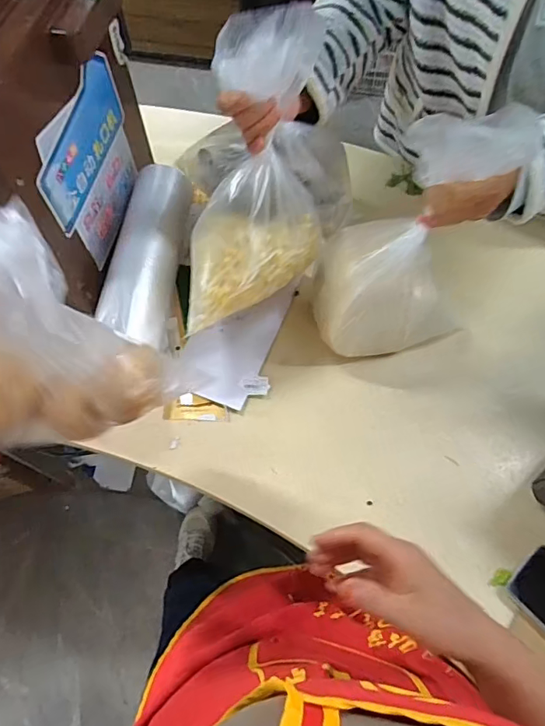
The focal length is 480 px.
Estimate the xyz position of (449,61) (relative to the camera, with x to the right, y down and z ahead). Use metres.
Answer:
(0.240, -0.408, 0.658)

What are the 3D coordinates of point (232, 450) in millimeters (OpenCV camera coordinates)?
(-54, 120, 659)

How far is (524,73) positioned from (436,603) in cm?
61.9

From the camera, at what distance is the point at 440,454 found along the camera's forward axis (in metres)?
0.651

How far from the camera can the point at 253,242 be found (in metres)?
0.597

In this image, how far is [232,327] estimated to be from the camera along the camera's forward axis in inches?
28.92

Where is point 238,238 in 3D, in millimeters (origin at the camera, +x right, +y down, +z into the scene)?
(-44, -160, 621)

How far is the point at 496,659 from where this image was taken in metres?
0.363

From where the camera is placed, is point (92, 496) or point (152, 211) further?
point (92, 496)

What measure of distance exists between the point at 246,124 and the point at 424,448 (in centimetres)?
46.6

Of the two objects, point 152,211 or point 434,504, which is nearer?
point 434,504

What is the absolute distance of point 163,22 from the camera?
2.072 m

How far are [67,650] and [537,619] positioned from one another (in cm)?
115.5

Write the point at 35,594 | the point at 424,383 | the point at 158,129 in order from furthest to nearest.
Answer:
the point at 35,594 → the point at 158,129 → the point at 424,383

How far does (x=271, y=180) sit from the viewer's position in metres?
0.588

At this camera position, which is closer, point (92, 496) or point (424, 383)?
point (424, 383)

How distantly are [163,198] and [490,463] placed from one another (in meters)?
0.609

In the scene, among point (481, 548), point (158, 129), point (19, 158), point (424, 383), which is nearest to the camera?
point (19, 158)

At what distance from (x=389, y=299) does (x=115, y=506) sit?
3.395 ft

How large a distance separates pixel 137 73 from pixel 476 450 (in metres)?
1.159

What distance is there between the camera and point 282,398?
2.237 ft

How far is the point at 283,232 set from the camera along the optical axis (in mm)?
612

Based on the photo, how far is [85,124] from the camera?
0.619m
